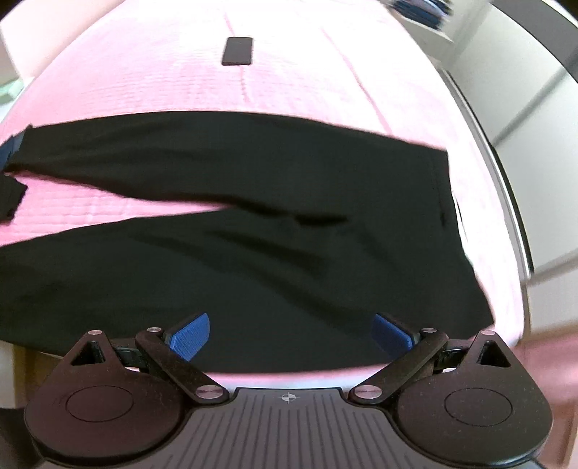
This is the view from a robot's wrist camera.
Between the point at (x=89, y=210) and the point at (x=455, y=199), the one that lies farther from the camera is the point at (x=455, y=199).
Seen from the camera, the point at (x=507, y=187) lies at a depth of one thousand three hundred fifty-five millimetres.
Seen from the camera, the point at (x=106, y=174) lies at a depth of three hundred ninety-one millimetres.
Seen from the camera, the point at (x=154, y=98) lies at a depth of four hundred seventy-five millimetres.
